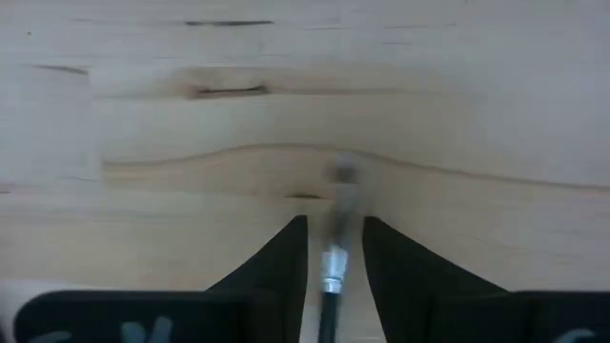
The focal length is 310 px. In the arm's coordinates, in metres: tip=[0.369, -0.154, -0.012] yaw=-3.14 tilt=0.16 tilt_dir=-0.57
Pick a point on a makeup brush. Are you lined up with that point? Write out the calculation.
Makeup brush: pixel (333, 262)
Going straight down, the gripper lands at: (335, 225)
Gap right in the image ~ -0.001 m
Gap up in the image ~ -0.014 m
Image right, in the arm's axes = (cos(yaw), sin(yaw)) = (cos(-3.14), sin(-3.14)) = (-1.000, -0.002)
Image up, in the arm's axes = (-sin(yaw), cos(yaw)) = (0.002, -1.000)
Move = gap right * image right + gap up * image up = -0.001 * (-1.000, -0.002) + (-0.014) * (0.002, -1.000) = (0.001, 0.014) m
New position = tip + move = (0.369, -0.154) + (0.001, 0.014) = (0.370, -0.140) m
Distance to move = sqrt(0.001**2 + 0.014**2) = 0.014 m
Lined up (within 0.02 m)? 0.014 < 0.02, so yes
